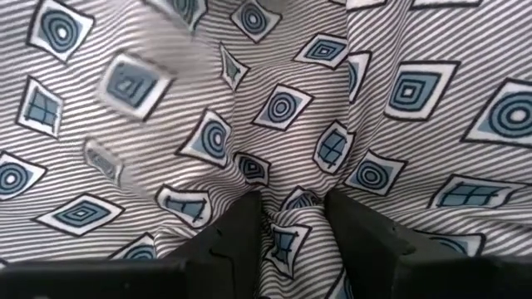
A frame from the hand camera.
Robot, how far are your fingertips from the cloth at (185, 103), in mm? 55
